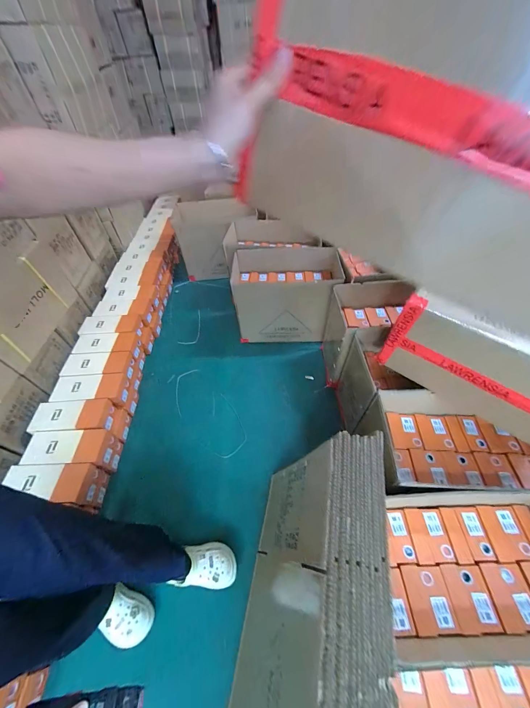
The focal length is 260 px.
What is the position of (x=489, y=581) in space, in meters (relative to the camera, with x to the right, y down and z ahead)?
(0.552, 0.558, 0.640)

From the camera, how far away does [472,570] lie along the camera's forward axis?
0.65 meters

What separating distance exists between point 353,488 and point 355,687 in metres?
0.28

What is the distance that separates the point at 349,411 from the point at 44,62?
7.226ft

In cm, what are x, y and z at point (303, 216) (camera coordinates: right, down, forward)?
(20.5, -72.1, 137.0)

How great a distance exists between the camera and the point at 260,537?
3.134ft

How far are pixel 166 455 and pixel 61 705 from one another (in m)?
0.84

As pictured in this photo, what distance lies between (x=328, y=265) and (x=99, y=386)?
127.2 centimetres

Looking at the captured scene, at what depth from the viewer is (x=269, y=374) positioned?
1395mm

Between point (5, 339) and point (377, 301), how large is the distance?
1.51 m

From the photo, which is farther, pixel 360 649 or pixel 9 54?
pixel 9 54

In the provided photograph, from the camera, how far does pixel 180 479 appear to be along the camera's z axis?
3.683ft

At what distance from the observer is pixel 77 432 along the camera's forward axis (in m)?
1.00

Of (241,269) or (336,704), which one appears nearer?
(336,704)

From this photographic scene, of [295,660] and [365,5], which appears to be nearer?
[365,5]

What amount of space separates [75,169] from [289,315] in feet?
3.58

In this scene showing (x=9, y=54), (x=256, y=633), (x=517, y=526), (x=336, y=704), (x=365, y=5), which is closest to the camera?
(x=365, y=5)

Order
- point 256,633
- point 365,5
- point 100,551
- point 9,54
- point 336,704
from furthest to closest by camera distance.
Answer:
point 9,54 → point 256,633 → point 100,551 → point 336,704 → point 365,5

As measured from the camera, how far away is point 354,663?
0.41 meters

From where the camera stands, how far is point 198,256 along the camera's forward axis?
1728mm

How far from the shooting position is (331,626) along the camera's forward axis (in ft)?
1.43

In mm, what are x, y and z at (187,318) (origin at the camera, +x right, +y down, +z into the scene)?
(-503, -229, 1703)

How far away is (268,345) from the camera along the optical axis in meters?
1.49
